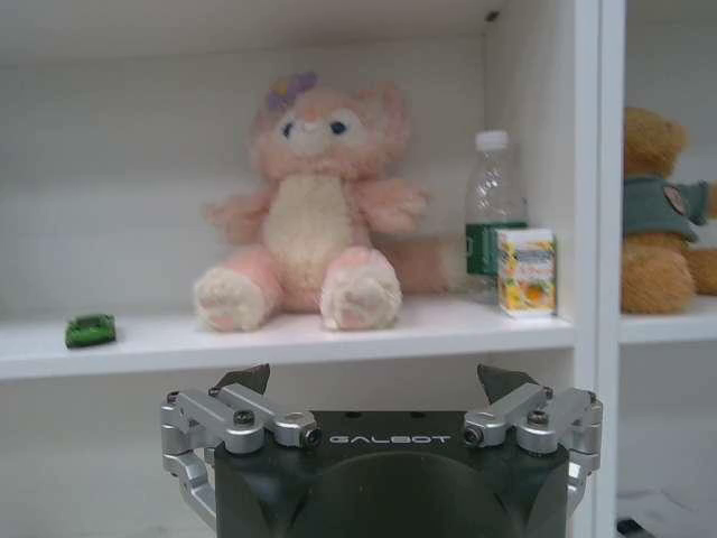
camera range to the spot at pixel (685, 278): 0.37 meters
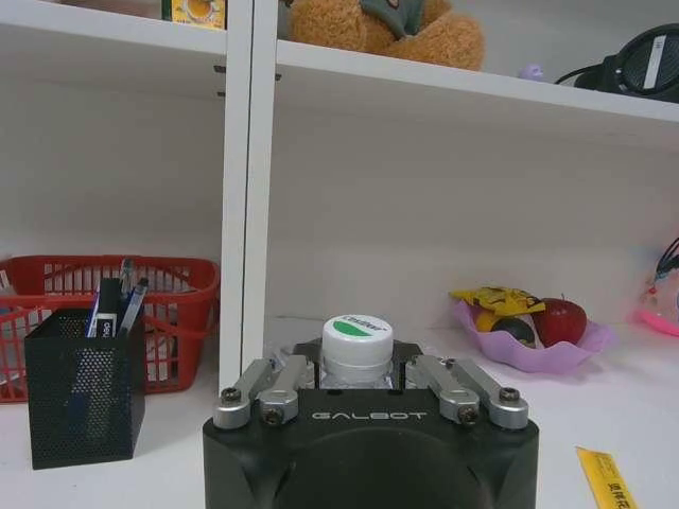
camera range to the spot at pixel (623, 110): 0.42 meters
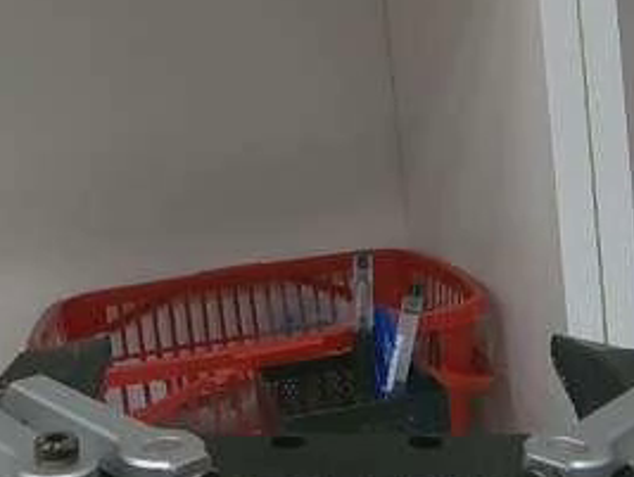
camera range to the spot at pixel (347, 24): 0.63 meters
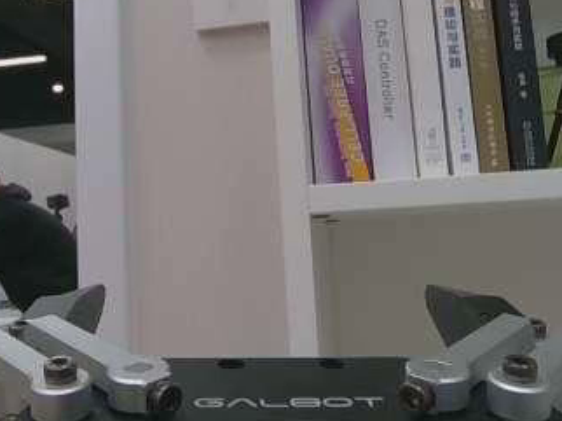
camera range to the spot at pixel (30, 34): 6.15 meters
